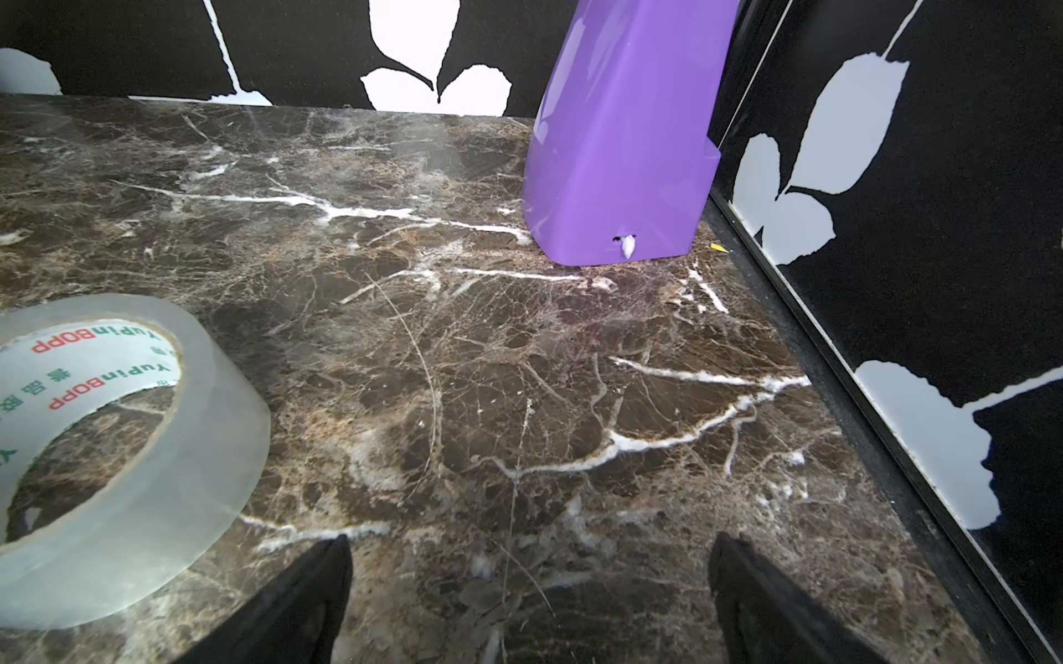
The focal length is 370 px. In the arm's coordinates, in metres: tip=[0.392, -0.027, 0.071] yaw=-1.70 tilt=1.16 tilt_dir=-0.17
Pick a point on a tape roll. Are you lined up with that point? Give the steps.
Tape roll: pixel (90, 349)
Where the gripper would land if it went straight down: (511, 592)
Offset right in the image ≈ -0.172 m
Offset up in the image ≈ 0.067 m
Image right, in the arm's axes = (cos(yaw), sin(yaw)) = (cos(-1.70), sin(-1.70)) = (-0.129, -0.992)
Image up, in the arm's axes = (-sin(yaw), cos(yaw)) = (0.992, -0.129)
Move = offset right × image right + offset up × image up = -0.172 × (-0.129, -0.992) + 0.067 × (0.992, -0.129) = (0.089, 0.162) m
New position = tip + move = (0.392, -0.027) + (0.089, 0.162) = (0.481, 0.135) m
Distance to move = √(0.089² + 0.162²) = 0.185 m
Lined up (within 0.02 m)? 0.185 ≥ 0.02, so no
